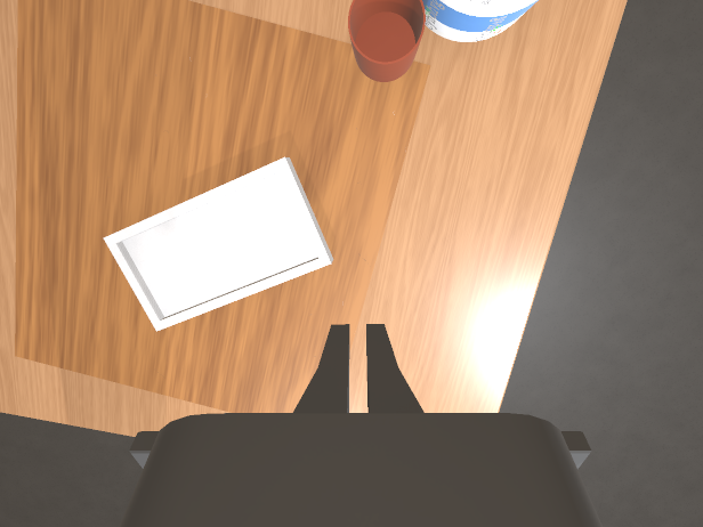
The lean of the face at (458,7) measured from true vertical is 2°.
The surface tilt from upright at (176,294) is 90°.
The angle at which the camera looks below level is 76°.
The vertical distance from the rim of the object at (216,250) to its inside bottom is 0.8 centimetres.
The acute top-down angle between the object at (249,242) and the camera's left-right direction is 22°.
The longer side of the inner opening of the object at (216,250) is 15.1 centimetres.
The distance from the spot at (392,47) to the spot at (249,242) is 18.2 centimetres.
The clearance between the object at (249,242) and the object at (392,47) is 8.3 centimetres.
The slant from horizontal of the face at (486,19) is 88°.
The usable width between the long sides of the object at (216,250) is 7.3 centimetres.
